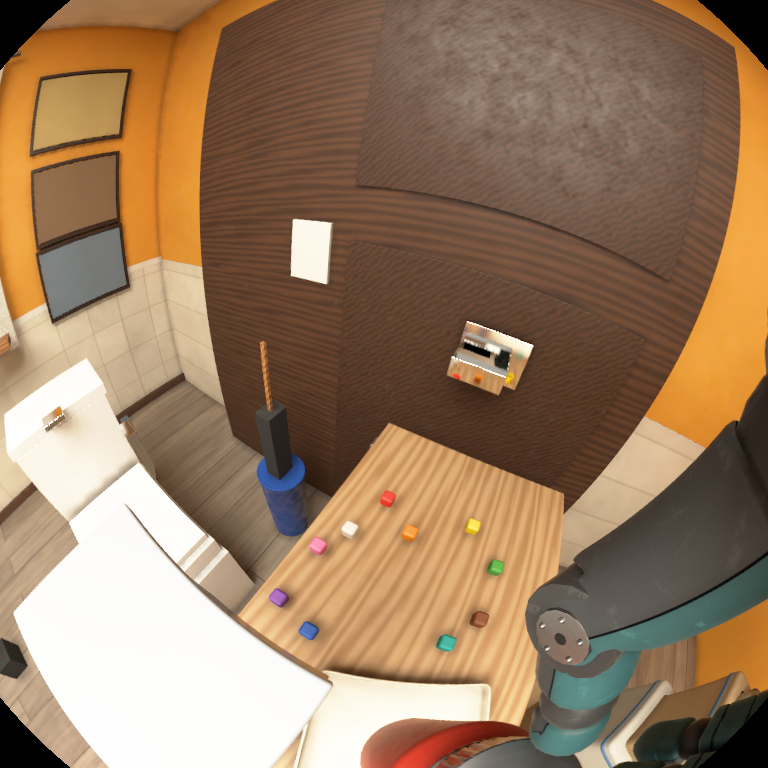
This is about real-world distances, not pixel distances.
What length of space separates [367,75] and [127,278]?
5.559ft

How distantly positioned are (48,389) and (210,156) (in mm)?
1021

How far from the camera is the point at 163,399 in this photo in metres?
1.760

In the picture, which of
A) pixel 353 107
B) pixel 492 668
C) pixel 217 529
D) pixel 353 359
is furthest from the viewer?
pixel 217 529

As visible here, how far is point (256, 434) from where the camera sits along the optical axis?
1.469 metres

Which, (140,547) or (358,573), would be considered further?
(358,573)

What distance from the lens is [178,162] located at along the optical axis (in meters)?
1.002

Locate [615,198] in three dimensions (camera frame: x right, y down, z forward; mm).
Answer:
(473, -379, 395)

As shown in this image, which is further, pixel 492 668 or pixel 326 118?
pixel 326 118

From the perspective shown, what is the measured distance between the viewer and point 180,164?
3.294 ft

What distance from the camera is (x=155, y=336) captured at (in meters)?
1.615

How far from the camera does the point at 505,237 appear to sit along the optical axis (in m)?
0.562

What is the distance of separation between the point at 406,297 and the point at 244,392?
96.8 centimetres

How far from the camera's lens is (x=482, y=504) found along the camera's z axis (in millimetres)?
593

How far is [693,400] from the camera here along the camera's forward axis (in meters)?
0.580

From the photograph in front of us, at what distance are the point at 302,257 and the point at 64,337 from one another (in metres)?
1.574

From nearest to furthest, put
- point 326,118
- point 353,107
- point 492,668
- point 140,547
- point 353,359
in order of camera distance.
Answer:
1. point 140,547
2. point 492,668
3. point 353,107
4. point 326,118
5. point 353,359

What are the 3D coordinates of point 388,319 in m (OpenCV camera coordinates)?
(0.012, -0.173, 0.789)

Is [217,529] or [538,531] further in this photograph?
[217,529]

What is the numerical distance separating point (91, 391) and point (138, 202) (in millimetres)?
1311

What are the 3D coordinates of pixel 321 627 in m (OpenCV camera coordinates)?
(-0.098, 0.383, 0.354)

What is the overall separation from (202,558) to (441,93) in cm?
135.6

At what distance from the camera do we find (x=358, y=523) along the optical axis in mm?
527
